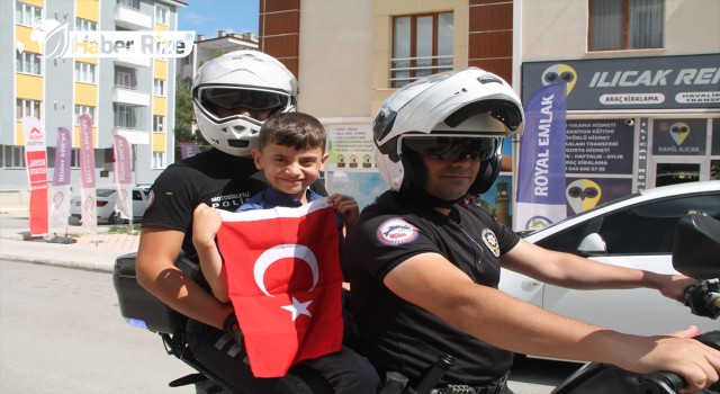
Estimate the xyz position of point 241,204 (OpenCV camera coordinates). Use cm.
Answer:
(-45, 3, 238)

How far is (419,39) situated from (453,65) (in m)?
1.24

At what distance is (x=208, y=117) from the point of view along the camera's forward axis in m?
2.46

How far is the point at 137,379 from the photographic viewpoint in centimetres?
541

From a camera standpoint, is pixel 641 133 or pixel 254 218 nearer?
pixel 254 218

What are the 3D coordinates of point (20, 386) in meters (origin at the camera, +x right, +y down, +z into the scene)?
(-2.78, 1.56, 5.11)

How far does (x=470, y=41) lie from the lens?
14383 mm

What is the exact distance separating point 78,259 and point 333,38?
812 cm

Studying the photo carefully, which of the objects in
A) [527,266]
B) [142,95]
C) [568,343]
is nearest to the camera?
[568,343]

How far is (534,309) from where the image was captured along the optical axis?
5.04 feet

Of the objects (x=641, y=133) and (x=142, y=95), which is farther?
(x=142, y=95)

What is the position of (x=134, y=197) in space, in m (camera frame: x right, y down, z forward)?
(-8.29, 0.02, 22.88)

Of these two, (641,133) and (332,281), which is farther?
(641,133)

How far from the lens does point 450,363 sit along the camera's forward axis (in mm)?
1774

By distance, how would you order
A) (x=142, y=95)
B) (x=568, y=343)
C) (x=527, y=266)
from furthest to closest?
1. (x=142, y=95)
2. (x=527, y=266)
3. (x=568, y=343)

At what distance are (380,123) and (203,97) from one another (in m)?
0.93

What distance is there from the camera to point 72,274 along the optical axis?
11273mm

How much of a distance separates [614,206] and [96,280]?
8716 mm

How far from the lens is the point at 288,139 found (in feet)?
7.27

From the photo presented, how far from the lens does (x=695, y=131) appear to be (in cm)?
1262

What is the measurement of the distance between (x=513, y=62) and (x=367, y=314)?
12.7 m

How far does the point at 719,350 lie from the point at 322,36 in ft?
50.6

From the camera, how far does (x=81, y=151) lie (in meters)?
15.6
